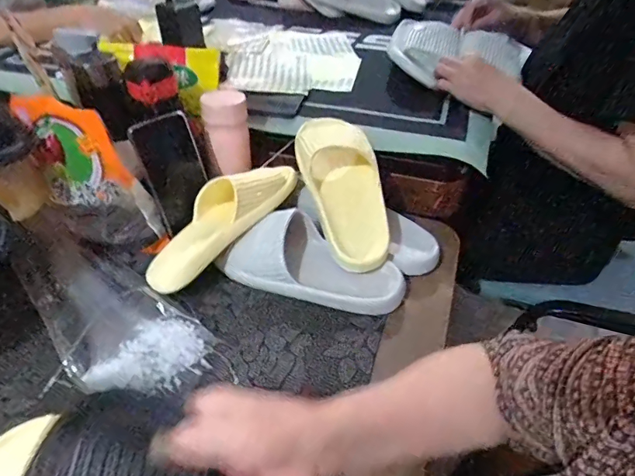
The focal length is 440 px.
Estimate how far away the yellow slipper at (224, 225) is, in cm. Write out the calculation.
Opposite edges: (151, 287), (289, 166)
Actual span parallel to the image plane ~ 23.9 cm
Span in the image = sqrt((289 - 151)**2 + (287 - 166)**2) = 184 px
Depth = focal length * actual span / span in the image = 440 * 23.9 / 184 = 57.2 cm
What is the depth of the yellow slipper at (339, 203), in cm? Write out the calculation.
Opposite edges: (321, 117), (372, 271)
Actual span parallel to the image plane ~ 21.0 cm
Span in the image = sqrt((372 - 321)**2 + (271 - 117)**2) = 162 px
Depth = focal length * actual span / span in the image = 440 * 21.0 / 162 = 57.0 cm
